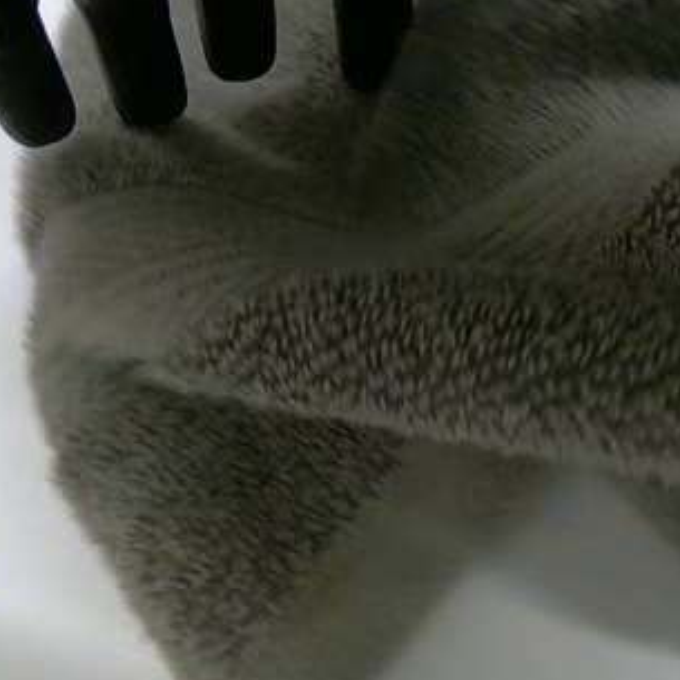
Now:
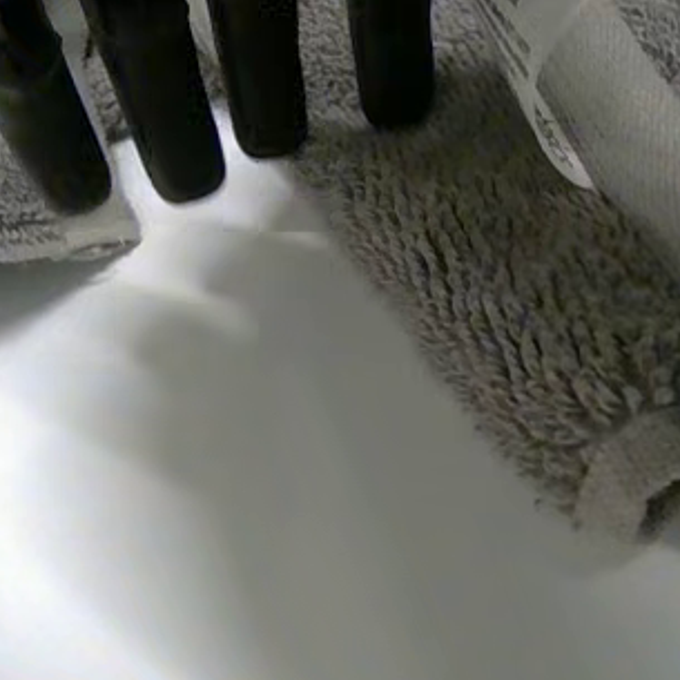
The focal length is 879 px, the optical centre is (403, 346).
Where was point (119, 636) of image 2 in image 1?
out of view
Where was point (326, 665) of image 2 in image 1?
out of view
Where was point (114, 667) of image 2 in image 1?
out of view
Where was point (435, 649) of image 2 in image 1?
out of view
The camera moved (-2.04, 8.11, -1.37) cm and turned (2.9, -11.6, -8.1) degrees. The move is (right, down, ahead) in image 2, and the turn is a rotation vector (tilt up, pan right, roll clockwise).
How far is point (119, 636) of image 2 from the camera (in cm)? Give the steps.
Match in image 1: out of view, so can't triangulate
Depth by eye ≈ 13.7 cm
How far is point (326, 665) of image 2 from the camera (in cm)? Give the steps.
Match in image 1: out of view, so can't triangulate
Depth by eye ≈ 12.6 cm
